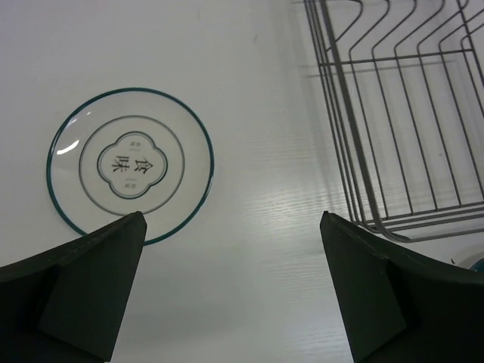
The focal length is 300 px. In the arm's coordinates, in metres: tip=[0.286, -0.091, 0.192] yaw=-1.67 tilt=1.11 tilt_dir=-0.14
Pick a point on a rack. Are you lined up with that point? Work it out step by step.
Rack: pixel (402, 79)
Going straight down, the gripper lands at: (224, 238)
Error right in the image ~ 0.230 m
Error up in the image ~ 0.204 m
Image right, in the arm's axes = (cos(yaw), sin(yaw)) = (cos(-1.67), sin(-1.67)) = (-0.099, -0.995)
Image up, in the arm's axes = (-sin(yaw), cos(yaw)) = (0.995, -0.099)
Move = error right * image right + error up * image up = 0.230 * (-0.099, -0.995) + 0.204 * (0.995, -0.099) = (0.180, -0.249) m
New position = tip + move = (0.286, -0.091) + (0.180, -0.249) = (0.466, -0.340) m
Length of the move = sqrt(0.180**2 + (-0.249)**2) = 0.307 m
Lined up (within 0.02 m)? 0.307 >= 0.02, so no
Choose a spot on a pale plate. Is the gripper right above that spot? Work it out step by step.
Pale plate: pixel (131, 151)
Going straight down, the gripper lands at: (224, 238)
Error right in the image ~ -0.109 m
Error up in the image ~ 0.100 m
Image right, in the arm's axes = (cos(yaw), sin(yaw)) = (cos(-1.67), sin(-1.67)) = (-0.099, -0.995)
Image up, in the arm's axes = (-sin(yaw), cos(yaw)) = (0.995, -0.099)
Move = error right * image right + error up * image up = -0.109 * (-0.099, -0.995) + 0.100 * (0.995, -0.099) = (0.110, 0.099) m
New position = tip + move = (0.286, -0.091) + (0.110, 0.099) = (0.396, 0.008) m
Length of the move = sqrt(0.110**2 + 0.099**2) = 0.148 m
Lined up (within 0.02 m)? 0.148 >= 0.02, so no
